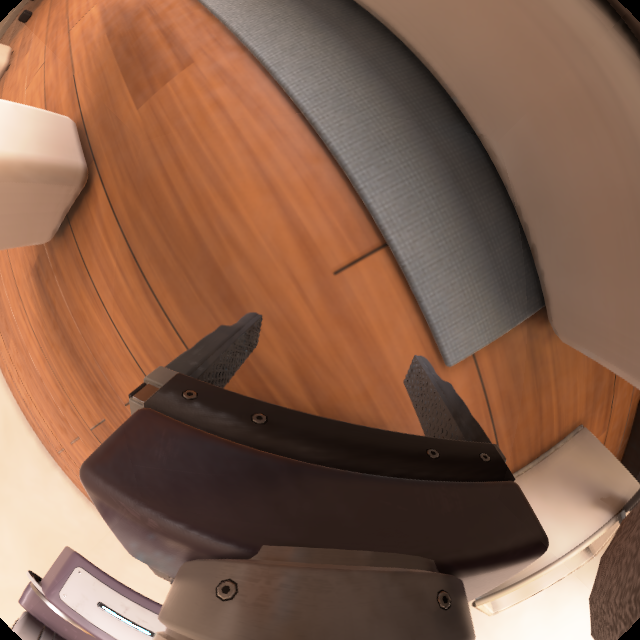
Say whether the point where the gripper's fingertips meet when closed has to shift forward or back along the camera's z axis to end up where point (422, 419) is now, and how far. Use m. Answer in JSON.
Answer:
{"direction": "back", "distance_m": 0.047}

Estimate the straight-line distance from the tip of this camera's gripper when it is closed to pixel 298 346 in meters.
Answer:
0.194

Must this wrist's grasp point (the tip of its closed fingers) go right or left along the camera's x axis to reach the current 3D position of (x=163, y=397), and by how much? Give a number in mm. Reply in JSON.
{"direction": "left", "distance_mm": 53}

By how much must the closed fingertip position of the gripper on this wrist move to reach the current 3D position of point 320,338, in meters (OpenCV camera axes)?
(-0.011, 0.004, 0.182)

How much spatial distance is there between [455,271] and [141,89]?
0.612 metres

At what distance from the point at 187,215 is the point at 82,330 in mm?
371

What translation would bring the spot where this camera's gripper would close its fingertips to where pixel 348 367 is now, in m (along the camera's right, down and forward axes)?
(0.030, 0.047, 0.192)

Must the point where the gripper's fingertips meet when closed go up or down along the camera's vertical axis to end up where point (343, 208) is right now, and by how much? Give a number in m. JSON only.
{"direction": "up", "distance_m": 0.164}

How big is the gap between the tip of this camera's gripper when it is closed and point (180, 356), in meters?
0.110

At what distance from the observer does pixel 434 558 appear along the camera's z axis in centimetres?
3.2

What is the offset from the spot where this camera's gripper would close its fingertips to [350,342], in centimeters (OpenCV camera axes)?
(3.1, 1.0, 18.1)

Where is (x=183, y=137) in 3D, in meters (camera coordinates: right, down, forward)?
(-0.207, -0.277, 0.295)

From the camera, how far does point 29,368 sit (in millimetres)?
481

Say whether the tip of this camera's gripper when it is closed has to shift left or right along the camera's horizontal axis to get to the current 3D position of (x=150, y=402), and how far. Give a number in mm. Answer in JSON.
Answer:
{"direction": "left", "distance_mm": 55}

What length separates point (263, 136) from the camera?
0.961ft

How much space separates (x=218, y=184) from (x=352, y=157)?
185mm

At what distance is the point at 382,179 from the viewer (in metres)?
0.285

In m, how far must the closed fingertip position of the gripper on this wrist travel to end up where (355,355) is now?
0.192

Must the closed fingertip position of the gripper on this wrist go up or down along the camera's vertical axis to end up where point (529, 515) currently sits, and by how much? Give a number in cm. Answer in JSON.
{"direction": "down", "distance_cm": 3.0}

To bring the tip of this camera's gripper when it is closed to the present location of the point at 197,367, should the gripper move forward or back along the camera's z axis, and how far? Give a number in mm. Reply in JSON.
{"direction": "back", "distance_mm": 87}
